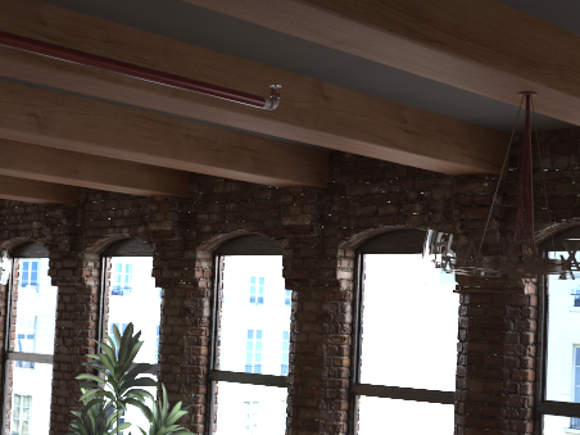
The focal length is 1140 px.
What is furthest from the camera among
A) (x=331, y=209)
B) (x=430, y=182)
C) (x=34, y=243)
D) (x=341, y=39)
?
(x=34, y=243)

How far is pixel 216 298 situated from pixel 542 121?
11.1 ft

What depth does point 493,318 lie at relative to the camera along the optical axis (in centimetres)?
724

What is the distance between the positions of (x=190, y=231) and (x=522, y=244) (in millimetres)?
5081

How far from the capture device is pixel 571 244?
14.3 ft

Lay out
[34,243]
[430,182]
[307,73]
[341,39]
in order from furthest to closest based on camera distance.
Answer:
1. [34,243]
2. [430,182]
3. [307,73]
4. [341,39]

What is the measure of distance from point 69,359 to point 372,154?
181 inches

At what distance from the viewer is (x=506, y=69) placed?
4460 millimetres

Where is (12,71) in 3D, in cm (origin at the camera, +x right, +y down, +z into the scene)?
(-116, -61, 471)

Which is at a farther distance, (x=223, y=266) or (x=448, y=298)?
(x=223, y=266)

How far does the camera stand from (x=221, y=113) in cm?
548

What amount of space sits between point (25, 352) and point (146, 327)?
1.81m

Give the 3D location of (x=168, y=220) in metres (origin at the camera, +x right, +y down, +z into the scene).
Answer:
(-0.97, 0.02, 9.05)

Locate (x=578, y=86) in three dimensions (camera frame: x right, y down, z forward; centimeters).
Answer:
(120, -54, 487)

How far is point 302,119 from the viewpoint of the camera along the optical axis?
5795mm

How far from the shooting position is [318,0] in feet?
12.0

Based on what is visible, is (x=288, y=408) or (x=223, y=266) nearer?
(x=288, y=408)

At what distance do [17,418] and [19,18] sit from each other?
7.05 meters

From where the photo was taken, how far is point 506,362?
7152 mm

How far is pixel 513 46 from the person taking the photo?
450 cm

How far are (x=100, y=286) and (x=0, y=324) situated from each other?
155cm

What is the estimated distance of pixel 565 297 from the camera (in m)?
7.14
